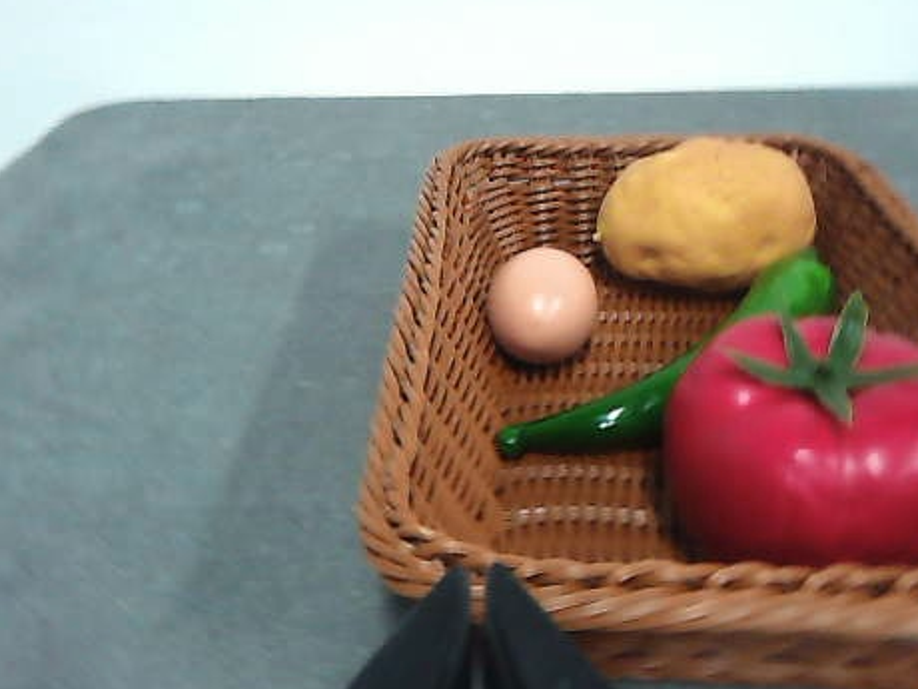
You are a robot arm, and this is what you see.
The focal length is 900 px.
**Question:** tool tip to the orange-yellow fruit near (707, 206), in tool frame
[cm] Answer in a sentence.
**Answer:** Move the gripper 9.3 cm right, 0.5 cm up and 26.6 cm forward.

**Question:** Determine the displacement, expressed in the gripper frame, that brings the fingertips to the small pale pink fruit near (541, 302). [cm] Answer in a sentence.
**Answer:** In the gripper's frame, the offset from the fingertips to the small pale pink fruit near (541, 302) is 2.3 cm right, 2.2 cm down and 22.2 cm forward.

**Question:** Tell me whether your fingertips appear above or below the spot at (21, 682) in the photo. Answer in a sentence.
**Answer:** The fingertips appear above the spot at (21, 682) in the photo.

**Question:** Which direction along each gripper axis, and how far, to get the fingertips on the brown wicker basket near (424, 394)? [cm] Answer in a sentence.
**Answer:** The hand-frame displacement from the fingertips to the brown wicker basket near (424, 394) is 1.7 cm left, 2.7 cm down and 13.9 cm forward.

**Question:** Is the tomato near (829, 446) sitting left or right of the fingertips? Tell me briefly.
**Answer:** Easy: right.

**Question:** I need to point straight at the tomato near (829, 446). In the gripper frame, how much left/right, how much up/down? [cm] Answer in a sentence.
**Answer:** In the gripper's own frame, pointing the fingers straight at the tomato near (829, 446) calls for a shift of 8.5 cm right and 2.3 cm down.

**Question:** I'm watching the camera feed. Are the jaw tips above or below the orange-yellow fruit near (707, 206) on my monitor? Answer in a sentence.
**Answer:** In the photo, the jaw tips are below the orange-yellow fruit near (707, 206).

